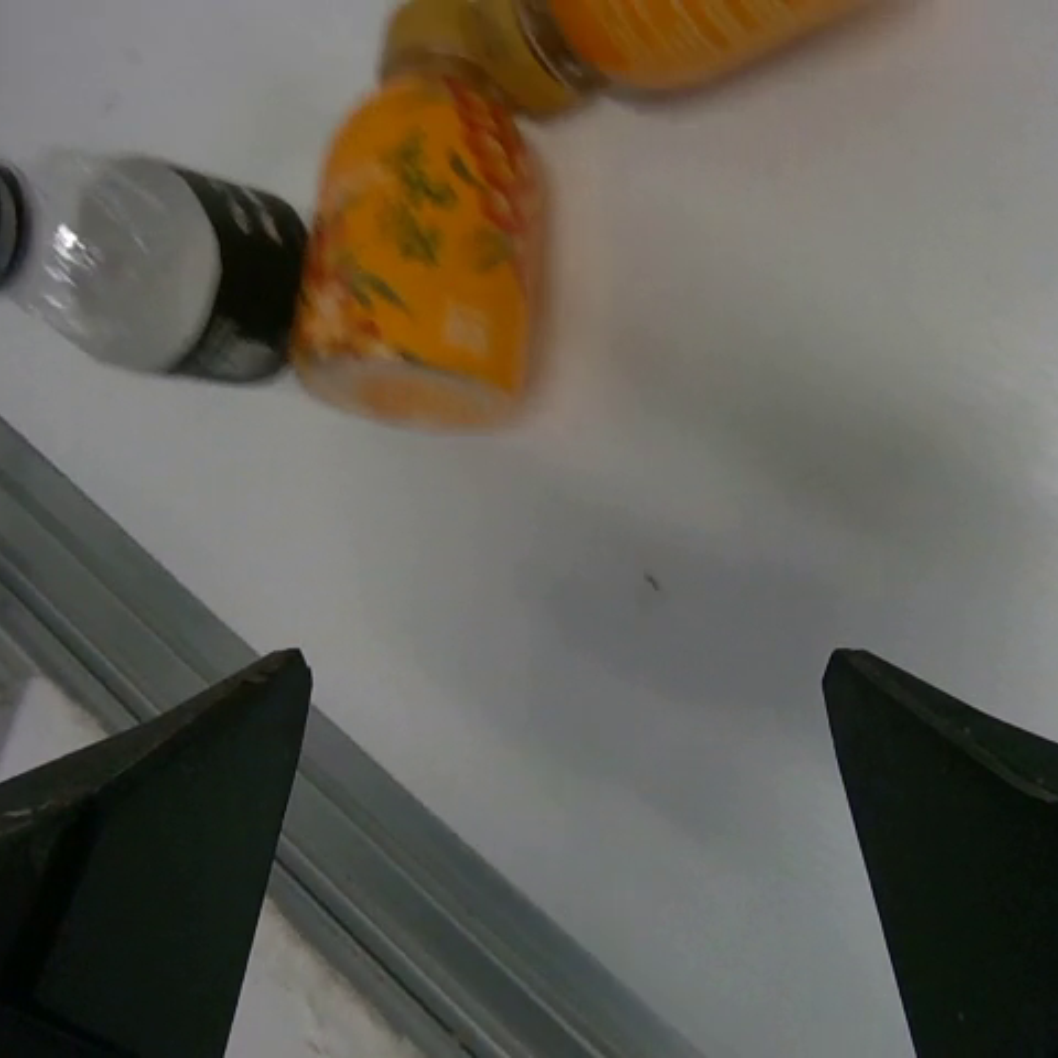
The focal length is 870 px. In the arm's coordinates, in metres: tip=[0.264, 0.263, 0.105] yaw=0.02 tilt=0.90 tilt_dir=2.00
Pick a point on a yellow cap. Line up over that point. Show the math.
Yellow cap: pixel (516, 76)
Going straight down, the gripper lands at: (743, 599)
Error right in the picture ≈ -0.056 m
Error up in the picture ≈ 0.149 m
Picture right, in the arm's axes = (cos(yaw), sin(yaw)) = (cos(0.02), sin(0.02)) = (1.000, 0.020)
Picture up, in the arm's axes = (-sin(yaw), cos(yaw)) = (-0.020, 1.000)
Move = error right · picture right + error up · picture up = -0.056 · (1.000, 0.020) + 0.149 · (-0.020, 1.000) = (-0.059, 0.148) m
Goal = tip + move = (0.264, 0.263) + (-0.059, 0.148) = (0.205, 0.411) m
Length of the move = √((-0.059)² + 0.148²) = 0.159 m
Lined up already (within 0.02 m)? 0.159 ≥ 0.02, so no
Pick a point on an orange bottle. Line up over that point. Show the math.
Orange bottle: pixel (419, 285)
Going straight down, the gripper lands at: (743, 599)
Error right in the picture ≈ -0.065 m
Error up in the picture ≈ 0.083 m
Picture right, in the arm's axes = (cos(yaw), sin(yaw)) = (cos(0.02), sin(0.02)) = (1.000, 0.020)
Picture up, in the arm's axes = (-sin(yaw), cos(yaw)) = (-0.020, 1.000)
Move = error right · picture right + error up · picture up = -0.065 · (1.000, 0.020) + 0.083 · (-0.020, 1.000) = (-0.067, 0.082) m
Goal = tip + move = (0.264, 0.263) + (-0.067, 0.082) = (0.197, 0.345) m
Length of the move = √((-0.067)² + 0.082²) = 0.106 m
Lined up already (within 0.02 m)? 0.106 ≥ 0.02, so no
